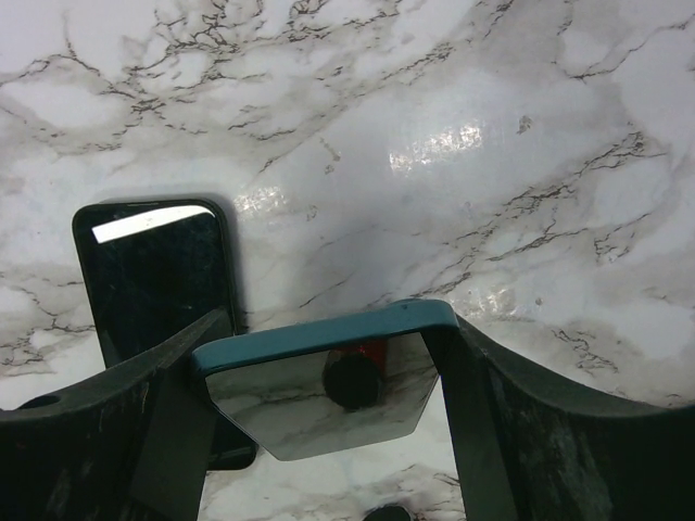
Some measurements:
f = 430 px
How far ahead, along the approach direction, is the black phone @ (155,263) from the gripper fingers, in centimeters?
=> 4.8 cm.
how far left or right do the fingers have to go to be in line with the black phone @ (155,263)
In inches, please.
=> Left: 3.3 in.
